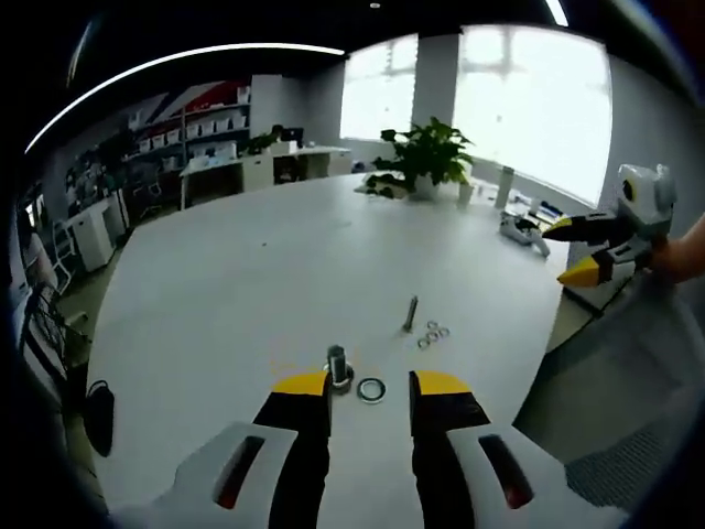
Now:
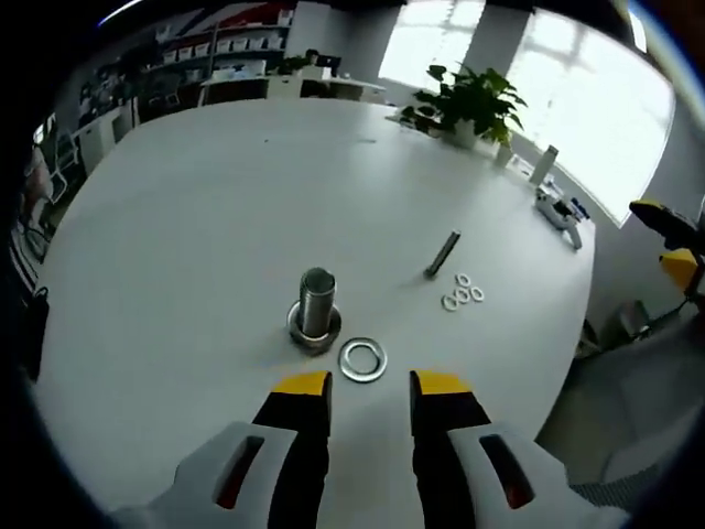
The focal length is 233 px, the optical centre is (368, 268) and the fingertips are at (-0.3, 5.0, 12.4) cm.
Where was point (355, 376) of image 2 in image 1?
[367, 400]
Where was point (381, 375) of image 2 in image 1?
[385, 397]
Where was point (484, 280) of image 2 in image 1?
[451, 319]
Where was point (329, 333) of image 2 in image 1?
[348, 378]
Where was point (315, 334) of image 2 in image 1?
[339, 380]
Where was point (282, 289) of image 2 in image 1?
[297, 359]
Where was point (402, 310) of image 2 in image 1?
[391, 356]
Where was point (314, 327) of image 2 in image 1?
[338, 376]
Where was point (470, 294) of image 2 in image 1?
[440, 333]
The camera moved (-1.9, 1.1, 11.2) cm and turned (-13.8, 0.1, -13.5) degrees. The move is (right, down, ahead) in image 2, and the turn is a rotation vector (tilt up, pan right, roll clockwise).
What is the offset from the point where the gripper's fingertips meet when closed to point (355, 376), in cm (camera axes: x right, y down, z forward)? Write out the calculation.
Match in image 1: (367, 400)
Lens distortion: too large to triangulate
Depth ≈ 15.2 cm
Right of the camera ≈ -0.9 cm
Down from the camera ≈ 7.6 cm
Offset = (right, down, depth) - fingertips = (-0.9, 7.6, 15.2) - (-0.3, 5.0, 12.4) = (-0.6, 2.6, 2.8) cm
Between the fingers? no
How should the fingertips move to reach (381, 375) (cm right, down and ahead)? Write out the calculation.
Match in image 1: (385, 397)
Lens distortion: too large to triangulate
Depth ≈ 15.7 cm
Right of the camera ≈ 0.9 cm
Down from the camera ≈ 7.8 cm
Offset = (right, down, depth) - fingertips = (0.9, 7.8, 15.7) - (-0.3, 5.0, 12.4) = (1.2, 2.8, 3.3) cm
Between the fingers? no
